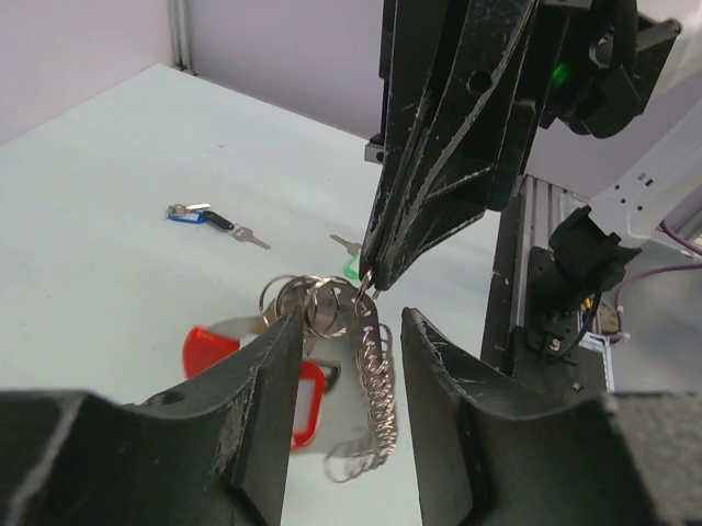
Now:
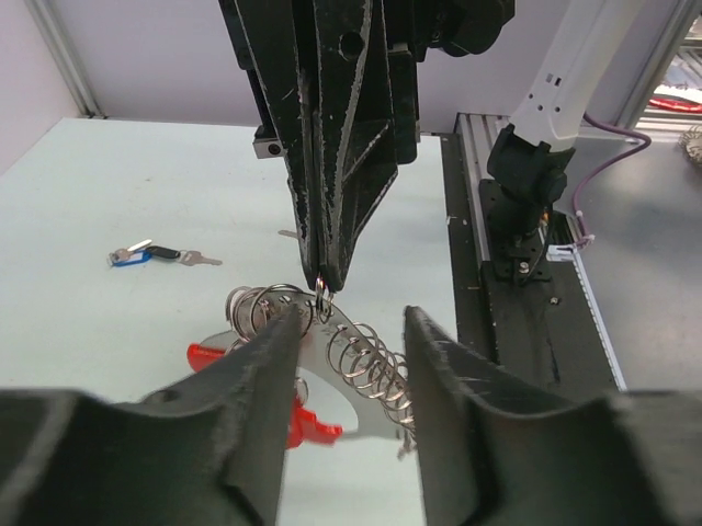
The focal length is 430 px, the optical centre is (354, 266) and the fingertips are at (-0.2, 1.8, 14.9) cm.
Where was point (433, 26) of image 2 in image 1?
[571, 102]
